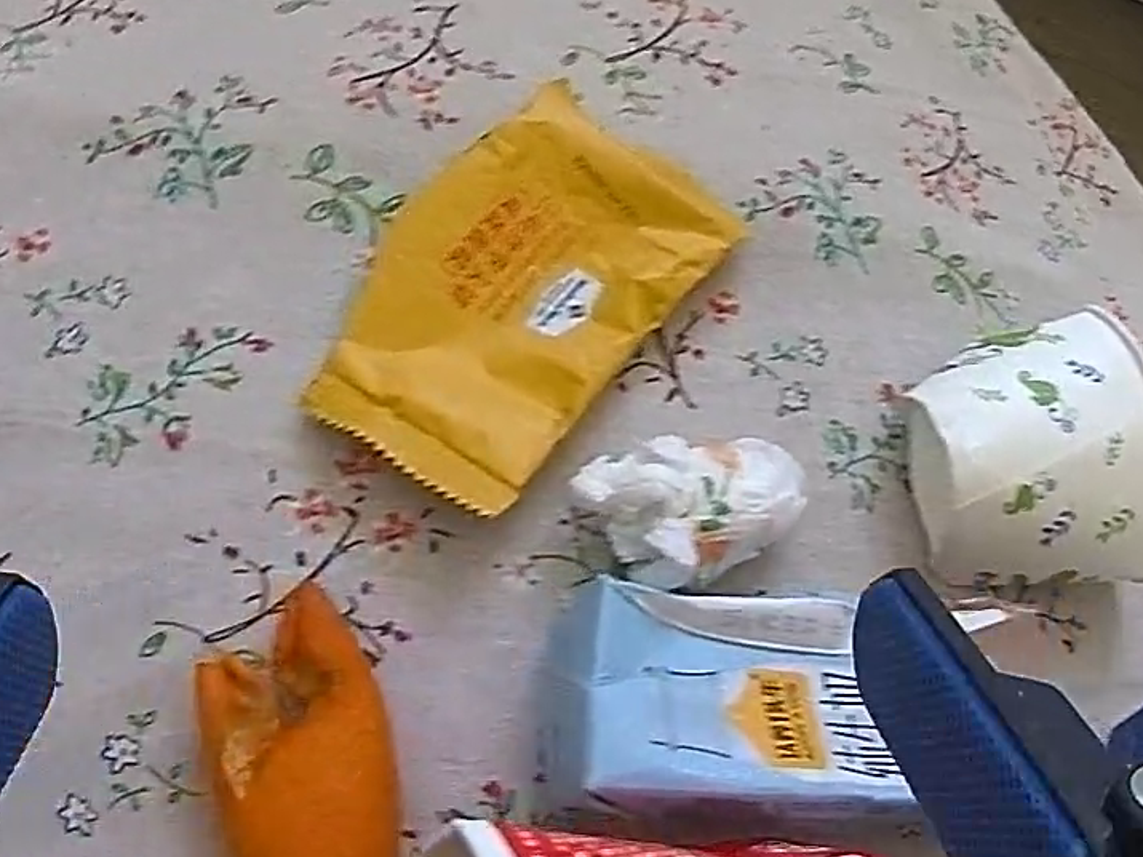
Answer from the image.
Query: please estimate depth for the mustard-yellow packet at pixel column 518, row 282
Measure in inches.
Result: Approx. 10.5 in.
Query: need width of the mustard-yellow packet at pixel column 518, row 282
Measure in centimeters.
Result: Approx. 7.2 cm.
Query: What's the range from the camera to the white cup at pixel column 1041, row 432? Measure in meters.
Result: Approx. 0.233 m.
